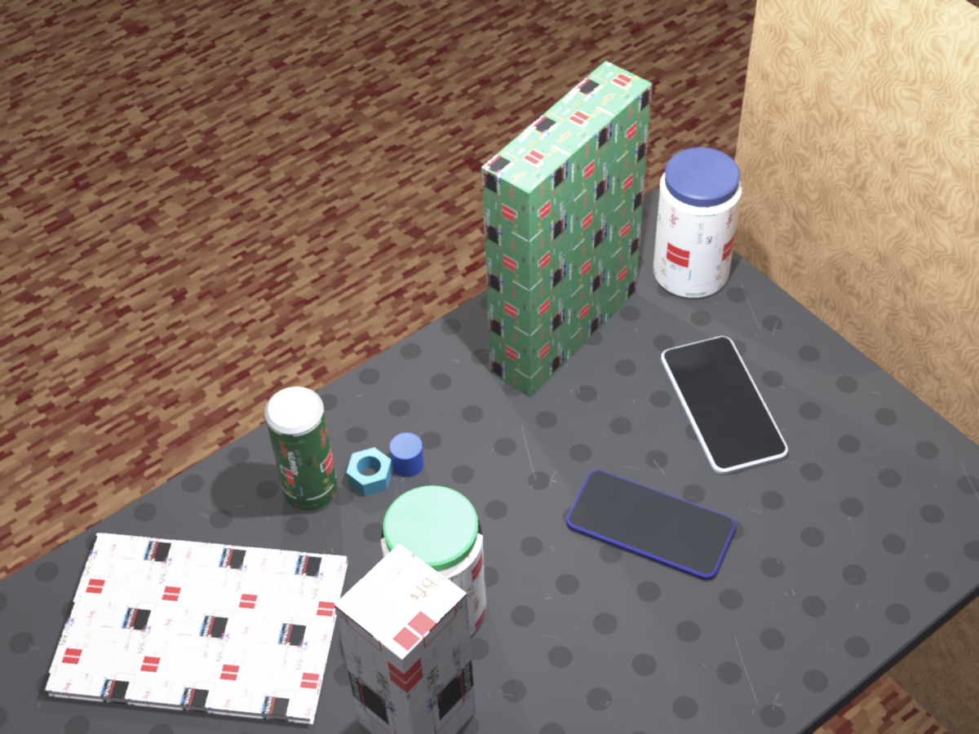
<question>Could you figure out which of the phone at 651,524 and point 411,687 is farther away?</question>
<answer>the phone at 651,524</answer>
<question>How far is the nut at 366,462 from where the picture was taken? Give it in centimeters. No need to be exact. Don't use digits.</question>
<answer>one hundred forty-five centimetres</answer>
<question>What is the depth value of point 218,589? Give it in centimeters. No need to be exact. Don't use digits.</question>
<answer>one hundred thirty-six centimetres</answer>
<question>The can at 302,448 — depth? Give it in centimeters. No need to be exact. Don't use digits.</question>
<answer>one hundred thirty-four centimetres</answer>
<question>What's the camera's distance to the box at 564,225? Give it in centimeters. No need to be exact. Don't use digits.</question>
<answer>one hundred thirty-seven centimetres</answer>
